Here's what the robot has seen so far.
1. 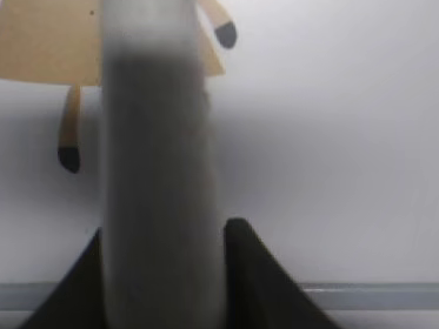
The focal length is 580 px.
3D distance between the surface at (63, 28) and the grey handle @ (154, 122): 5.3 cm
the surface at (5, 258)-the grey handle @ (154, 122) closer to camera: the grey handle @ (154, 122)
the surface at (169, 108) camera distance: 10.0 cm
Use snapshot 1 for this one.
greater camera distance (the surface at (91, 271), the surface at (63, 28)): the surface at (63, 28)
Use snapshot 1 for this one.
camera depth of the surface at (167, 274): 9.2 cm
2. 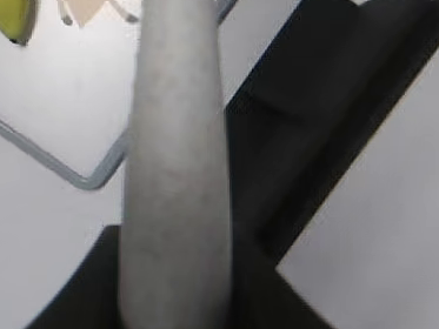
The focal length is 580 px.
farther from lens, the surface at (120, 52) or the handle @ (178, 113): the surface at (120, 52)
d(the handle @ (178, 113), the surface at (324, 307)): 30.3 cm
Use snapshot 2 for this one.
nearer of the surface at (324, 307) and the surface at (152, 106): the surface at (152, 106)
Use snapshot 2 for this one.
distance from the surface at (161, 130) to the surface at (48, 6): 27.0 cm
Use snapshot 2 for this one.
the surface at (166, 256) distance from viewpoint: 9.1 cm
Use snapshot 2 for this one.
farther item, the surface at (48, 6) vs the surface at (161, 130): the surface at (48, 6)
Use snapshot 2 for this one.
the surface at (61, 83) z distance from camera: 34.4 cm
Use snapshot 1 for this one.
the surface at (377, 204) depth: 15.1 cm
